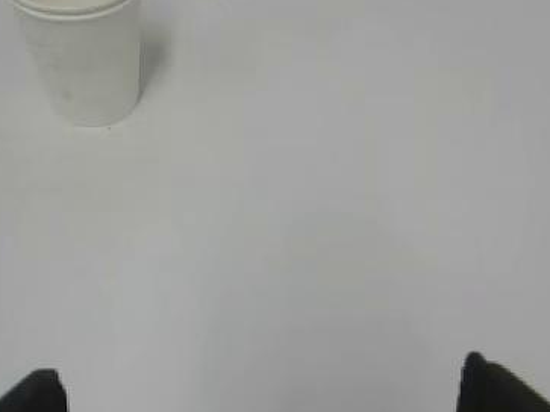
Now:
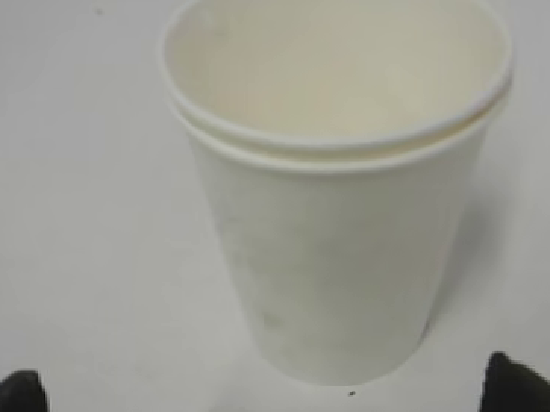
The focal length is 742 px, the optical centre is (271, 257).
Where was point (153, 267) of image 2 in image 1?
out of view
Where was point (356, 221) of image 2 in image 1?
[96, 42]
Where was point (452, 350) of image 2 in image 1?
[150, 106]
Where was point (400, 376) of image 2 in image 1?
[129, 119]
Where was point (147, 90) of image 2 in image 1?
out of view
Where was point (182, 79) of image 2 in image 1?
out of view
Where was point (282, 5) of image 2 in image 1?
out of view
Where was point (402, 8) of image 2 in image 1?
out of view
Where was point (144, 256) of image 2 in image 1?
out of view
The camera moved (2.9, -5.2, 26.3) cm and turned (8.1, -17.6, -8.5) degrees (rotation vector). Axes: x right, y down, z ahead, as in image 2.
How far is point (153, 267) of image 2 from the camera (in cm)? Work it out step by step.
Same point in image 1: out of view, so can't triangulate
Depth by eye ≈ 23.7 cm
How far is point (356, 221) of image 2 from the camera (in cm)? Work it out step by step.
Same point in image 1: (96, 42)
Lens distortion: small
Corrected for the turn = (96, 42) rotated by (-8.1, 17.6, 8.5) degrees = (353, 149)
Shift in y = 149 − 221 = -72 px
Pixels from centre = 149 − 257 = -108 px
Depth = (focal length × move down − pixels from centre × move ahead) ÷ shift = (742 × (-5.2) − (-108) × 26.3) ÷ (-72) = (-3858.4 − (-2840.4)) ÷ (-72) = -1018 ÷ (-72) = 14.1 cm
